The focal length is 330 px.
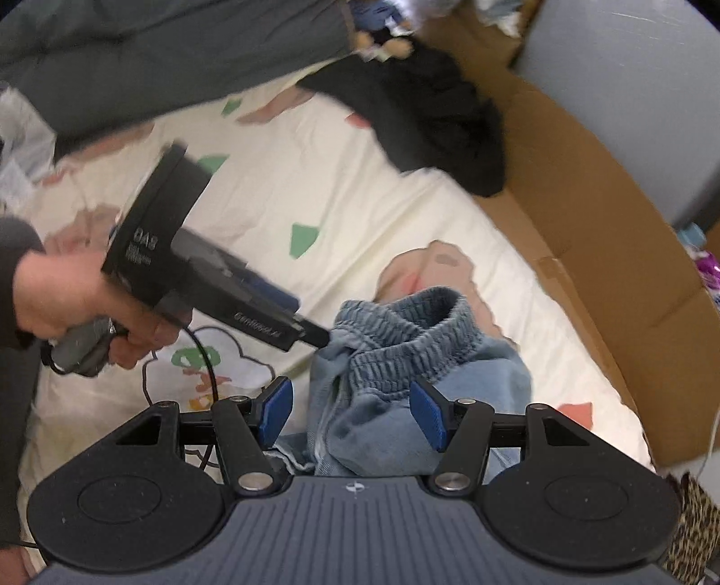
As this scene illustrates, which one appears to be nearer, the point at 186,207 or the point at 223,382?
the point at 186,207

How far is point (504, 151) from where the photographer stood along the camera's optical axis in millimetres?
581

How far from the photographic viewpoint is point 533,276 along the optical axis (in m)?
0.48

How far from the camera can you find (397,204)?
487mm

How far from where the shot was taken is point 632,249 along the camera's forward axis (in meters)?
0.38

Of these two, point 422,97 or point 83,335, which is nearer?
point 83,335

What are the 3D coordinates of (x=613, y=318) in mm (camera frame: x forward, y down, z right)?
(433, 30, 427)

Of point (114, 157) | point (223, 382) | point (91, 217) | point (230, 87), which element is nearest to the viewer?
point (223, 382)

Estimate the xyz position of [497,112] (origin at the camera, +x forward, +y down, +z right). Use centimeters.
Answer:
(56.0, -38.4, 28.9)

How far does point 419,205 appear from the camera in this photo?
49.5 centimetres

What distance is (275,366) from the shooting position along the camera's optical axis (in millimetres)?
332

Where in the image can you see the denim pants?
(396, 360)

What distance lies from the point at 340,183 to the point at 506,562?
497mm

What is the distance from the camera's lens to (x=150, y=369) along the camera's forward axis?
0.29 metres

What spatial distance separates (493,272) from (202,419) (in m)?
0.46

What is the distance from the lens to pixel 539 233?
563 mm

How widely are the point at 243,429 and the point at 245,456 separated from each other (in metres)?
0.01

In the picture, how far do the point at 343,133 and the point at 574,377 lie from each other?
0.53 m
